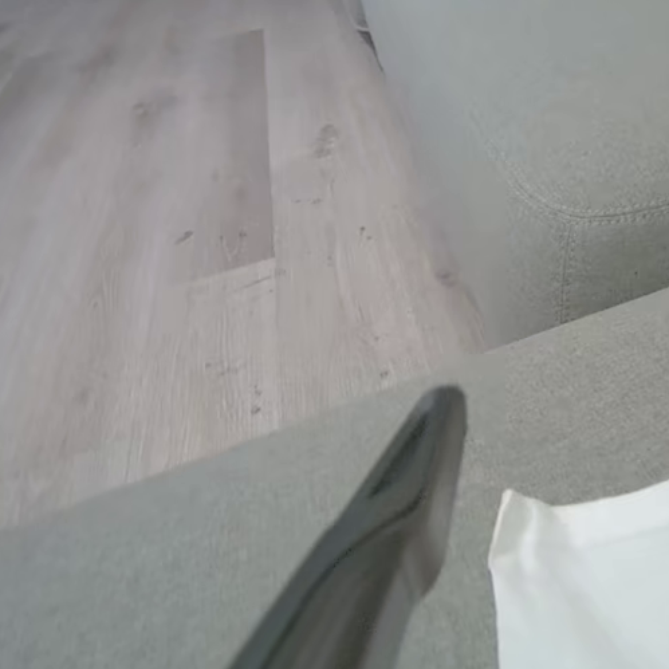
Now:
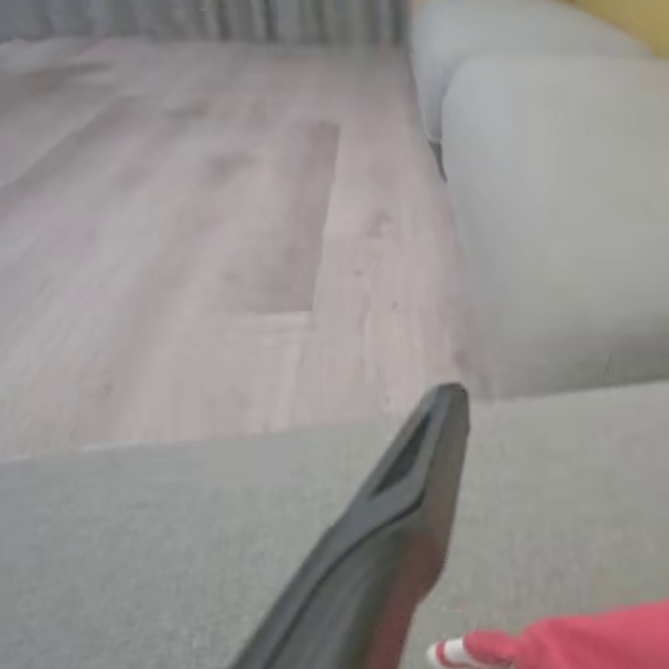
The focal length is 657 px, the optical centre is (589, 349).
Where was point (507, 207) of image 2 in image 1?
[446, 98]
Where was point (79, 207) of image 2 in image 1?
[10, 194]
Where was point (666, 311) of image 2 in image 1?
[652, 194]
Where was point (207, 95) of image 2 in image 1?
[113, 35]
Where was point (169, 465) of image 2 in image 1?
[86, 539]
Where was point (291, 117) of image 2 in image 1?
[207, 39]
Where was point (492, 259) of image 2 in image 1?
[444, 164]
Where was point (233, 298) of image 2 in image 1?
[192, 259]
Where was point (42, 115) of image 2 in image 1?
out of view
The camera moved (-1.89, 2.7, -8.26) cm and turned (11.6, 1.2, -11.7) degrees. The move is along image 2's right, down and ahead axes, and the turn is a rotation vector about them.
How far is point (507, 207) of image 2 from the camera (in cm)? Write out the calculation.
In image 1: (446, 98)
Lens distortion: small
With the camera's turn undone = (446, 98) rotated by (-11.6, -1.2, 11.7) degrees = (478, 216)
Parallax in x = 478 - 507 = -29 px
Pixels from centre = 478 - 589 = -111 px
Depth = (focal length * move right - pixels from centre * move ahead) / parallax = (657 * (-1.89) - (-111) * (-8.26)) / (-29) = (-1241.73 - 916.86) / (-29) = -2158.59 / (-29) = 74.4 cm
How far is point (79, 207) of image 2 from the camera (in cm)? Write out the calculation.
In image 1: (10, 194)
Lens distortion: too large to triangulate
Depth ≈ 139.2 cm
